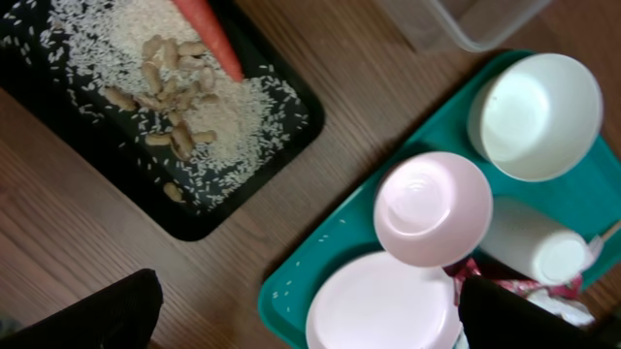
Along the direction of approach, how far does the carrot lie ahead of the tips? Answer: 23.1 cm.
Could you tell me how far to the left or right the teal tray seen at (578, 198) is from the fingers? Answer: 32.1 cm to the right, approximately.
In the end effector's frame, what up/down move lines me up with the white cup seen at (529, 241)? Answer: The up/down offset of the white cup seen at (529, 241) from the tool axis, in gripper coordinates, is 11.3 cm down.
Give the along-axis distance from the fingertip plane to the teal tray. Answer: Estimated 25.5 cm.
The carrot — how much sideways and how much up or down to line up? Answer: It needs 8.6 cm to the left and 5.5 cm up.
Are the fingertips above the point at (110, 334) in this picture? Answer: Yes.
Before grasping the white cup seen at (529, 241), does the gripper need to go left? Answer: No
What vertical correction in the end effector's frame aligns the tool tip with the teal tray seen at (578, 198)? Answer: The up/down offset of the teal tray seen at (578, 198) from the tool axis, in gripper coordinates, is 11.7 cm down.
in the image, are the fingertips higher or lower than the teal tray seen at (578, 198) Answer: In the image, the fingertips appear lower than the teal tray seen at (578, 198).
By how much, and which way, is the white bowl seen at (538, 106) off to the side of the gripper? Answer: It's 24.4 cm to the right.
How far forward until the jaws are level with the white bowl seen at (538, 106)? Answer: 26.5 cm from the fingertips.
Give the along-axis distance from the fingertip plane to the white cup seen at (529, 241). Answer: Close to 16.6 cm.
